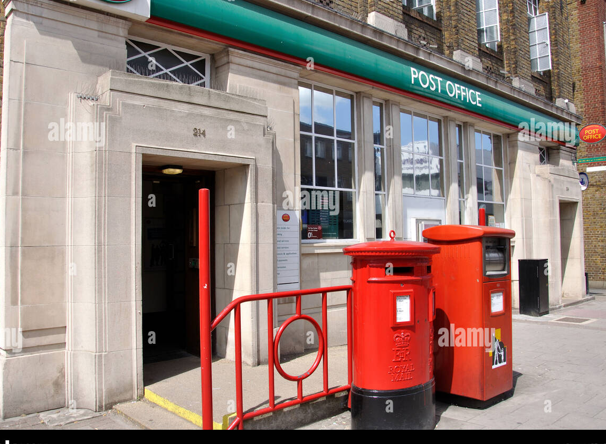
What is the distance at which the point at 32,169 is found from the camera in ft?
16.6

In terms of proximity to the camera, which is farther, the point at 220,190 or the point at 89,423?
the point at 220,190

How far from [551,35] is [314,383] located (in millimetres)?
15055

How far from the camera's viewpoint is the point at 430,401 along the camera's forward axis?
176 inches

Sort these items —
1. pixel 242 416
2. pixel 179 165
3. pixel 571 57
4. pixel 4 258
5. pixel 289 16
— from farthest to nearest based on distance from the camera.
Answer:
pixel 571 57, pixel 289 16, pixel 179 165, pixel 4 258, pixel 242 416

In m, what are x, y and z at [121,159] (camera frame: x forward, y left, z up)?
(5.11, 1.94, 0.67)

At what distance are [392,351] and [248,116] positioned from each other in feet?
11.6

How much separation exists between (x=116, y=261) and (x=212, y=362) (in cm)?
193

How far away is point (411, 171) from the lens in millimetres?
10128

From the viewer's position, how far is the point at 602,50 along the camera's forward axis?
58.9 feet

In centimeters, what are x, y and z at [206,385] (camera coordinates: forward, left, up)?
(363, 73, -125)

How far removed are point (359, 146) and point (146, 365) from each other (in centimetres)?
524

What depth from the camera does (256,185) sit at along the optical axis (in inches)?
246

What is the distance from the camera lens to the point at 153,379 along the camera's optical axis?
539 cm

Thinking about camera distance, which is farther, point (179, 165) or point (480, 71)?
point (480, 71)

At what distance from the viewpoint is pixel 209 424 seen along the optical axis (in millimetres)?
3695

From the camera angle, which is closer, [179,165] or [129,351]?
[129,351]

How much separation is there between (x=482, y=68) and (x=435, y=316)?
380 inches

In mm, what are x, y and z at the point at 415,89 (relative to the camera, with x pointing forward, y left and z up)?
(9517, -2263, 2652)

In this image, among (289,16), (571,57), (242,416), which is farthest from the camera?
(571,57)

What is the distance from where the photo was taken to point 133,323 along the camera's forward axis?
5089 mm

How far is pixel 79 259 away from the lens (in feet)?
16.7

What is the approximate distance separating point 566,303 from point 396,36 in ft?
29.2
